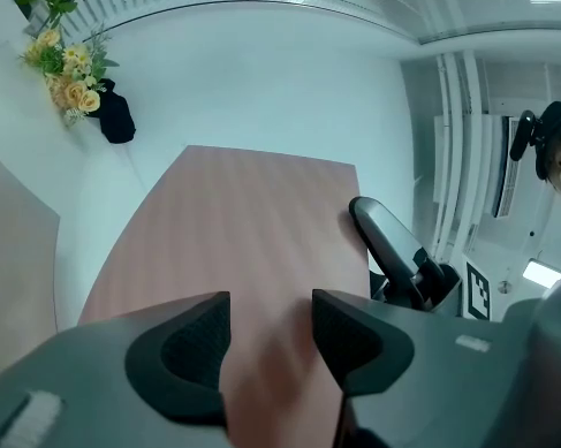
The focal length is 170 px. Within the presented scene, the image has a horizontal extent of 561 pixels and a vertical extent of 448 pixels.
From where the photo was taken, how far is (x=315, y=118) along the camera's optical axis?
0.734 m

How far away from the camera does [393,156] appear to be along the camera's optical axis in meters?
1.129

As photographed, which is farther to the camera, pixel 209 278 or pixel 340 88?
pixel 340 88

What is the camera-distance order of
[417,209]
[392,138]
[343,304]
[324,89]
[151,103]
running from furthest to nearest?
1. [417,209]
2. [392,138]
3. [324,89]
4. [151,103]
5. [343,304]

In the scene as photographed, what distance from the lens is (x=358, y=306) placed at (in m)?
0.075

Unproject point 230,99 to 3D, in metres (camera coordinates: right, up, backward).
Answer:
(-0.190, 0.471, -0.547)

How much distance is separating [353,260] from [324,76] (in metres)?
0.944

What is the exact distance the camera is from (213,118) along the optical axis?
548mm

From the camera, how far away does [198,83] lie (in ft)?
1.545

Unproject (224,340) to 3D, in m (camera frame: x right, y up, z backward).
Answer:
(-0.032, -0.068, -0.089)

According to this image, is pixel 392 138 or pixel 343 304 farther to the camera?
pixel 392 138

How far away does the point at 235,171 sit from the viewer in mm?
156

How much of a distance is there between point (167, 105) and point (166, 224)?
0.609 meters

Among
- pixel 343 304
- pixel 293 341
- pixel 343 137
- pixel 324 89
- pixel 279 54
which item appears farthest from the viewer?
pixel 343 137

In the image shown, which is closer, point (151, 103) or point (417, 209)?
point (151, 103)

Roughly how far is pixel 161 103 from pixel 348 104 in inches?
35.68

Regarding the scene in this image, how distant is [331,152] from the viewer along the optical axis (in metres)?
0.844

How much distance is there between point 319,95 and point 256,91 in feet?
1.087

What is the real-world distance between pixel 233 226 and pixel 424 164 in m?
2.137

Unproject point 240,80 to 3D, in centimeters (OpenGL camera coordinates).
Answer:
(-15.6, 55.5, -52.8)

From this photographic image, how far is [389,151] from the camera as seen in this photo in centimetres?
109.1

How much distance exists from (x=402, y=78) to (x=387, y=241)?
5.567 feet

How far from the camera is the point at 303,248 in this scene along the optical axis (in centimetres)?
12.7
